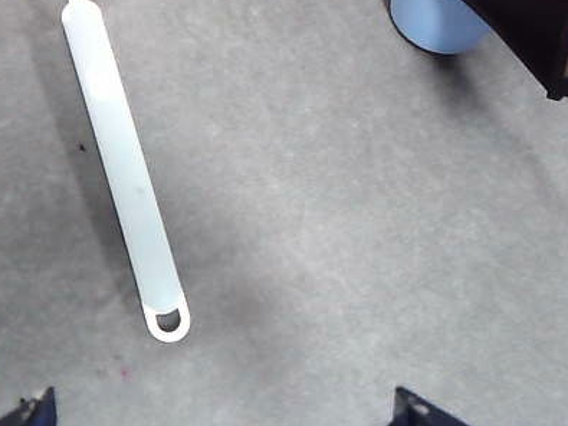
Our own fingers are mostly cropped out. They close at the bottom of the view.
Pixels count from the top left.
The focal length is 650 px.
tip-to-brush @ (120, 150) offset:
1.9 inches to the left, then 0.9 inches up, then 7.2 inches forward.
